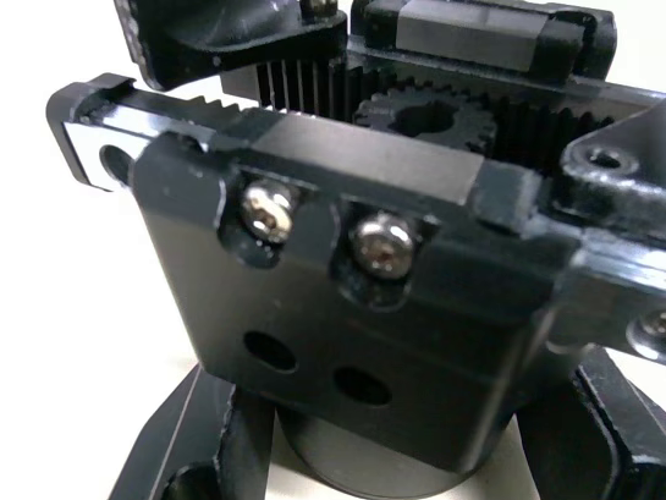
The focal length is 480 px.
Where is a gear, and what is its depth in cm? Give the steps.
Pixel: (441, 116)
Endpoints: (369, 100), (497, 129)
Size in the image = √((497 - 369)² + (129 - 100)²) = 131 px
True size ≈ 1.6 cm
Depth = focal length · true size / size in the image = 480 · 1.6 / 131 = 5.9 cm
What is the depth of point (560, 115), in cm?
6.1
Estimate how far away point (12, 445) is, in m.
0.091
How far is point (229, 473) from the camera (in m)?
0.063
